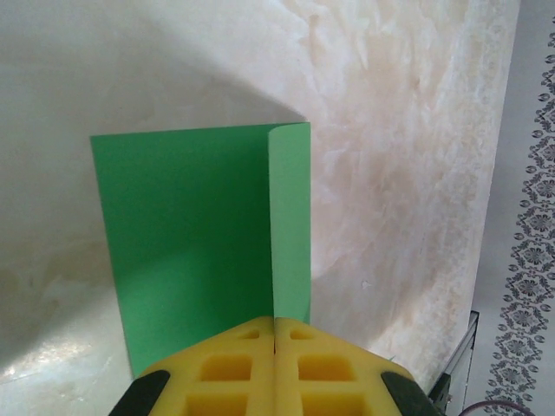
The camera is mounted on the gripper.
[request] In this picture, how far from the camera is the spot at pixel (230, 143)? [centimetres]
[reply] Roughly 12.6 cm.
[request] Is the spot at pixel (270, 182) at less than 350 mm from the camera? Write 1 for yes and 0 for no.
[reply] 1
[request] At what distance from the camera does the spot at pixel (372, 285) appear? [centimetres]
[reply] Roughly 24.8 cm.
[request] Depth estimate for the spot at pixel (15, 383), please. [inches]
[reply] Roughly 3.4 in.
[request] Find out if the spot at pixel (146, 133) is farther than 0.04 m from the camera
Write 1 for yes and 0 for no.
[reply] 1
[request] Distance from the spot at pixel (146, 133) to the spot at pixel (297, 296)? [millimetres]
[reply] Roughly 111 mm.
